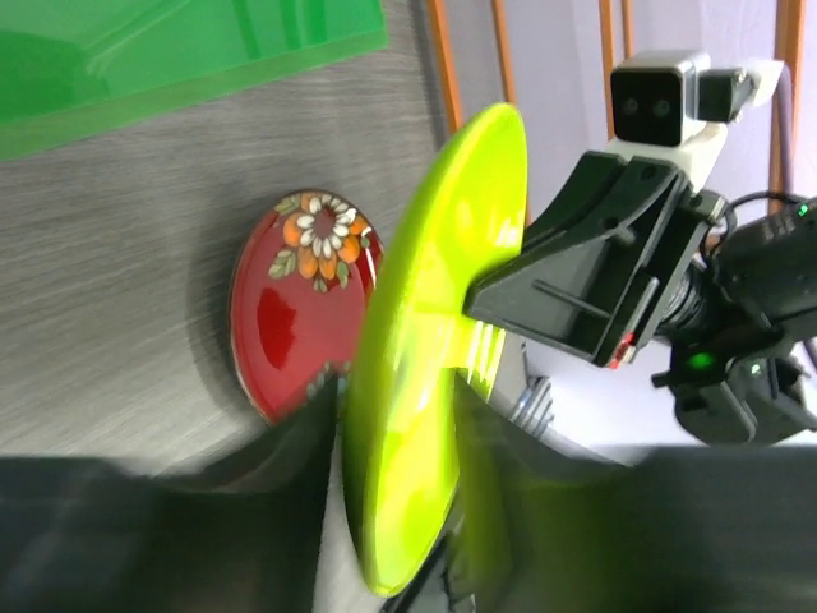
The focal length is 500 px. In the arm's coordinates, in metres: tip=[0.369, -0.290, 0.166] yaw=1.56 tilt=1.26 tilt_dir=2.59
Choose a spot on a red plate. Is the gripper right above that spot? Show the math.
Red plate: at (310, 258)
Spot straight below the gripper: (123, 364)
Error right in the image ≈ 0.112 m
Error up in the image ≈ 0.064 m
Image right, in the arm's axes = (cos(yaw), sin(yaw)) = (cos(1.56), sin(1.56)) = (0.011, 1.000)
Image up, in the arm's axes = (-sin(yaw), cos(yaw)) = (-1.000, 0.011)
Move = error right · image right + error up · image up = 0.112 · (0.011, 1.000) + 0.064 · (-1.000, 0.011) = (-0.063, 0.113) m
Target = tip + move = (0.369, -0.290) + (-0.063, 0.113) = (0.306, -0.177) m
Length of the move = √((-0.063)² + 0.113²) = 0.129 m
Lined up (within 0.02 m)? 0.129 ≥ 0.02, so no
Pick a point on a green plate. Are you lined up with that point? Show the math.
Green plate: at (427, 249)
Spot straight below the gripper: (123, 364)
Error right in the image ≈ -0.045 m (as if seen from straight overhead; perspective puts the point's pixel right of the landing spot)
Error up in the image ≈ 0.025 m
Image right, in the arm's axes = (cos(yaw), sin(yaw)) = (cos(1.56), sin(1.56)) = (0.011, 1.000)
Image up, in the arm's axes = (-sin(yaw), cos(yaw)) = (-1.000, 0.011)
Move = error right · image right + error up · image up = -0.045 · (0.011, 1.000) + 0.025 · (-1.000, 0.011) = (-0.025, -0.045) m
Target = tip + move = (0.369, -0.290) + (-0.025, -0.045) = (0.344, -0.335) m
Length of the move = √((-0.025)² + (-0.045)²) = 0.051 m
Lined up (within 0.02 m)? 0.051 ≥ 0.02, so no
